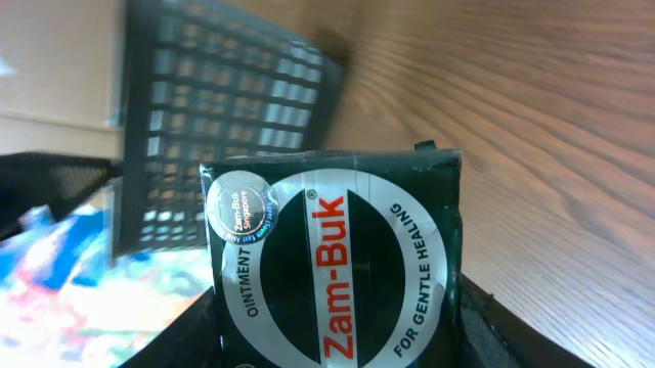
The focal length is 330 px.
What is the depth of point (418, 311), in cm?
7.7
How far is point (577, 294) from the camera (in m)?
0.18
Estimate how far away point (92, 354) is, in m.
1.02
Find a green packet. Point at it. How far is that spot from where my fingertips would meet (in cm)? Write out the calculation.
Where the fingertips would meet: at (323, 304), depth ≈ 9.5 cm
Green packet: at (333, 223), depth ≈ 7.5 cm
Ahead = object depth - fingertip depth = 7.5 - 9.5 = -2.0 cm
Right of the fingertips ≈ 0.2 cm
Down from the fingertips ≈ -2.6 cm
Straight-line distance = √(ahead² + right² + down²) = √((-2.0)² + 0.2² + (-2.6)²) = 3.3 cm
